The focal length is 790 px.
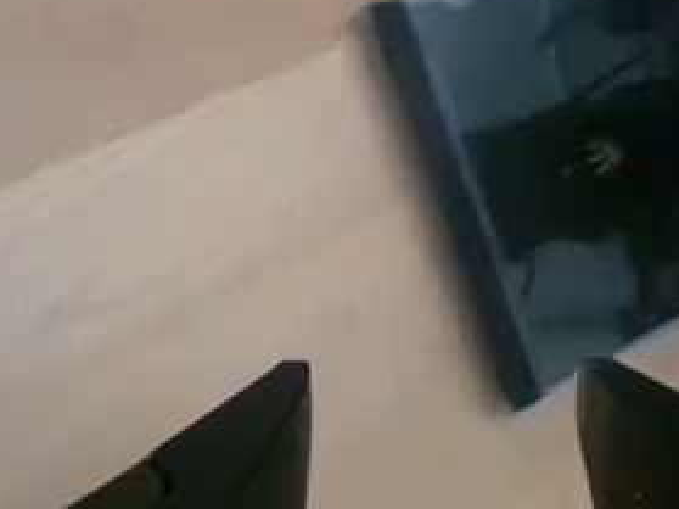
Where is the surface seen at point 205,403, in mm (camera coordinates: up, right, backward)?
(-36, -33, -192)

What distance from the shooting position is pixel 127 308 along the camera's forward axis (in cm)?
18.9

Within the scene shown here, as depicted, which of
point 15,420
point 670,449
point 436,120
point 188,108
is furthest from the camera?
point 436,120

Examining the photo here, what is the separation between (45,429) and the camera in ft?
0.576

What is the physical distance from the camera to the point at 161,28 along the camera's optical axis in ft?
0.674

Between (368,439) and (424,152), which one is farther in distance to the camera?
(424,152)

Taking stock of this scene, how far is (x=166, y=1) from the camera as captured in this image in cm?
20.7

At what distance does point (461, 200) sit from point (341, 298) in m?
0.049

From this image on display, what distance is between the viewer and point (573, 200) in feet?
0.814

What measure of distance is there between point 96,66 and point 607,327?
0.168 meters

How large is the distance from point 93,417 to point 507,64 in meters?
0.160

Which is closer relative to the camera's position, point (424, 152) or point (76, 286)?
point (76, 286)

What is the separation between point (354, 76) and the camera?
228 mm

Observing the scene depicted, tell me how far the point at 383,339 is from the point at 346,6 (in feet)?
0.322

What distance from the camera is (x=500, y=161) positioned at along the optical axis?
0.238m

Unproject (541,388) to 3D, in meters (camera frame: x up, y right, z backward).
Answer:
(-0.039, 0.059, -0.230)

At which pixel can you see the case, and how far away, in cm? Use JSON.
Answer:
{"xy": [580, 169], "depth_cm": 25.2}

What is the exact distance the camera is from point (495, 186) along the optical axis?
0.235m
